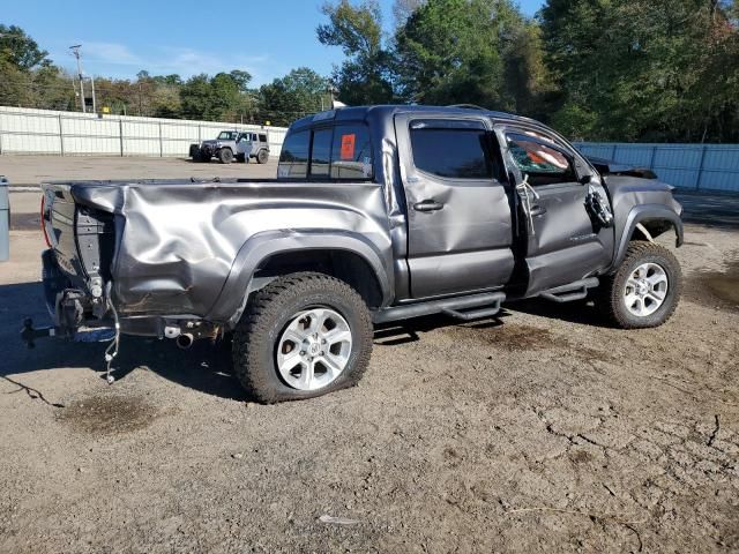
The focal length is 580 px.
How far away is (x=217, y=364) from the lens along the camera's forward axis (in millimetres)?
4469

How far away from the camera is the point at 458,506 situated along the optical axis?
2695 millimetres

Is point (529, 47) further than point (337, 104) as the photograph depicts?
Yes

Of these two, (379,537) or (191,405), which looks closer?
(379,537)

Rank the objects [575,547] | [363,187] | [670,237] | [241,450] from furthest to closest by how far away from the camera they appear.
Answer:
[670,237] > [363,187] > [241,450] > [575,547]

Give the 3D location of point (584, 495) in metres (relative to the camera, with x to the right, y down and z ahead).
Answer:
(1.03, 1.05, 2.79)

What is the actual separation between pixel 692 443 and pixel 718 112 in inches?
1324

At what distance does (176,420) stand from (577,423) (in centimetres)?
244

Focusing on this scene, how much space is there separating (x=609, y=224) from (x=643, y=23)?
1390 inches

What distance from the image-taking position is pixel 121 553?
237 centimetres

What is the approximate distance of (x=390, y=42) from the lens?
60.4 meters

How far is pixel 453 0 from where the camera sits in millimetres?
55656

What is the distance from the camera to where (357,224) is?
3.81m

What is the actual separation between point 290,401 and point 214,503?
43.6 inches

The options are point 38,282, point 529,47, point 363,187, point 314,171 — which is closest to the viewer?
point 363,187

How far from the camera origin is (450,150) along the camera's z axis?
4328mm

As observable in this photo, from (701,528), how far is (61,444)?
324 centimetres

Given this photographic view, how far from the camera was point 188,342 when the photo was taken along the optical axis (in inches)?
137

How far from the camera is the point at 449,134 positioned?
434 centimetres

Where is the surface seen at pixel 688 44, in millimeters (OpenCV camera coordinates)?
(17059, -12432, 31078)

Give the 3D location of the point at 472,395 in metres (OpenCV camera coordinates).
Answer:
(0.70, 0.80, 3.91)

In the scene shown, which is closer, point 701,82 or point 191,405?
point 191,405

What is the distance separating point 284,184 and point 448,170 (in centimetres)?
135
